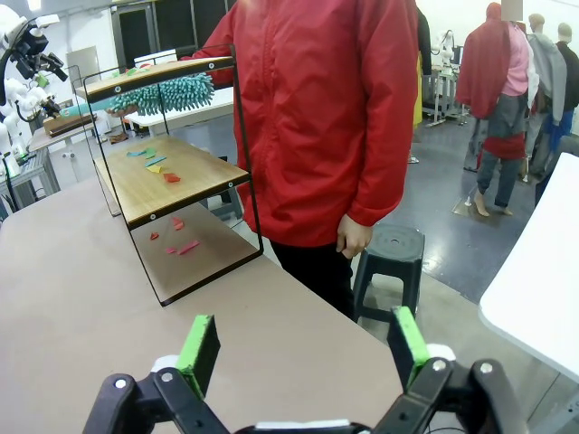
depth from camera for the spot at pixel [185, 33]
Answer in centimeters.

Somewhere near 551.8 cm.

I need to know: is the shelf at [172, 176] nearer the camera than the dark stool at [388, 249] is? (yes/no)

yes

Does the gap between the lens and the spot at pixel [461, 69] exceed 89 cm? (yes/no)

yes

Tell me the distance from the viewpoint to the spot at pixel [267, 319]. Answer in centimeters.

About 46.2 cm from the camera.

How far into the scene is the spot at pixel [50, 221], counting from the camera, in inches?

Maybe 30.6 in.

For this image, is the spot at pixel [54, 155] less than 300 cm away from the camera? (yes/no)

no

